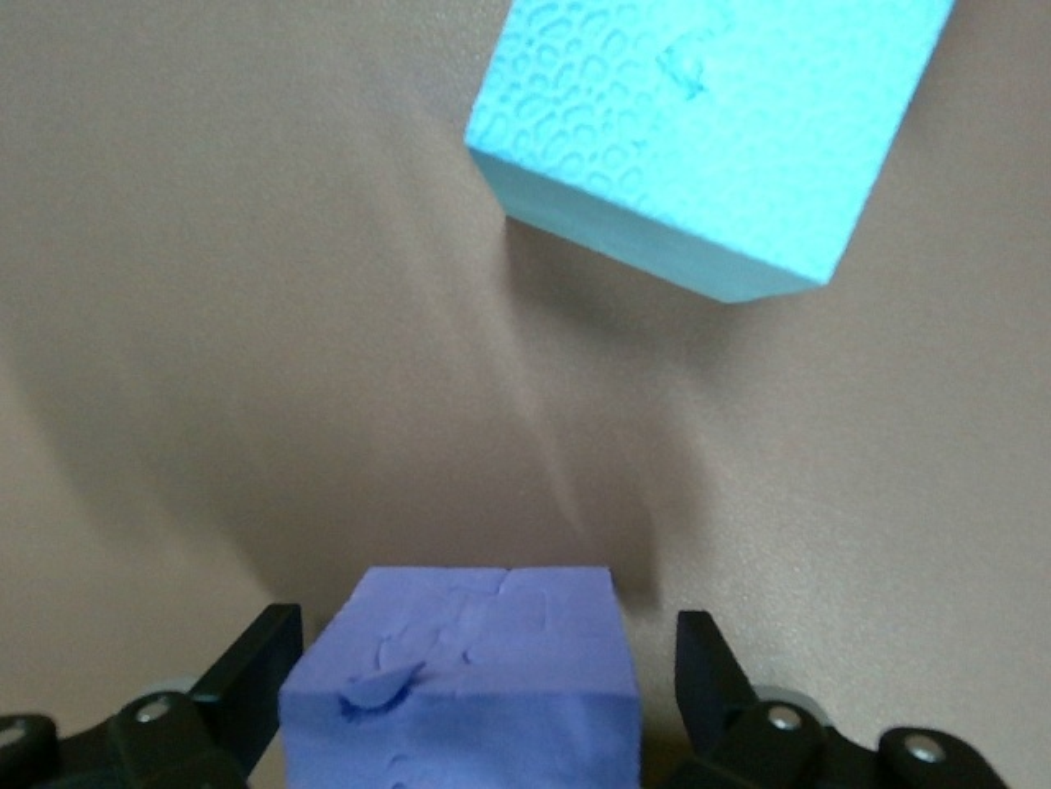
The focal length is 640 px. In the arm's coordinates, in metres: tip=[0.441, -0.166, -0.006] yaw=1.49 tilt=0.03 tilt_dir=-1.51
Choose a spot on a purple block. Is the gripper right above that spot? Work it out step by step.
Purple block: pixel (462, 676)
Going straight down, the gripper lands at: (491, 638)
Offset right in the image ≈ 0.001 m
Offset up in the image ≈ 0.019 m, ignoring height (the point only appears below the landing spot because of the viewpoint)
Image right, in the arm's axes = (cos(yaw), sin(yaw)) = (cos(1.49), sin(1.49)) = (0.081, 0.997)
Image up, in the arm's axes = (-sin(yaw), cos(yaw)) = (-0.997, 0.081)
Move = offset right × image right + offset up × image up = 0.001 × (0.081, 0.997) + 0.019 × (-0.997, 0.081) = (-0.019, 0.003) m
Goal = tip + move = (0.441, -0.166) + (-0.019, 0.003) = (0.422, -0.163) m
Distance to move = √((-0.019)² + 0.003²) = 0.019 m
Lined up (within 0.02 m)? 0.019 < 0.02, so yes
